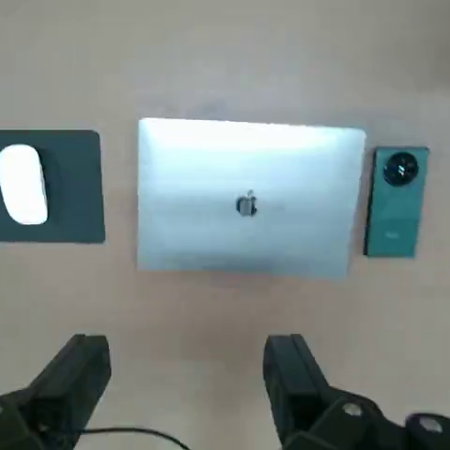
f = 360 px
From the camera, how far is the laptop seen at 247,211?
Answer: Approximately 51.1 centimeters.
The model phone seen at 396,202, the mouse seen at 23,183: bigger?
Answer: The model phone.
How far does the mouse seen at 23,183 lie from the point of view of this shot?
Answer: Approximately 50.6 centimeters.
I'm wondering whether the model phone seen at 396,202 is less wide than 10 centimeters. (yes/no)
Answer: Yes.
